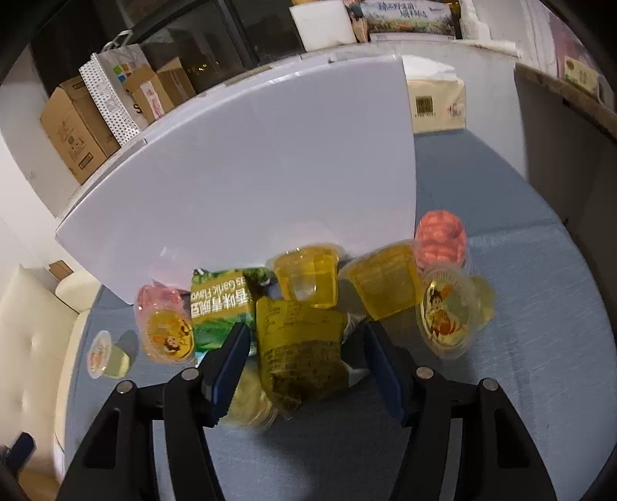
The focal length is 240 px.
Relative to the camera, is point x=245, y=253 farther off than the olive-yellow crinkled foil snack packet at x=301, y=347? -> yes
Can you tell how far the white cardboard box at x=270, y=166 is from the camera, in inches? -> 4.0 in
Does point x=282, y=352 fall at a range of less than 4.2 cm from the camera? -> no
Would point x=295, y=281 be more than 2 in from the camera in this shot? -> yes
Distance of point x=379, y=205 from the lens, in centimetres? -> 12.2 cm
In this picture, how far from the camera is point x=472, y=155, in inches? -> 7.7 in
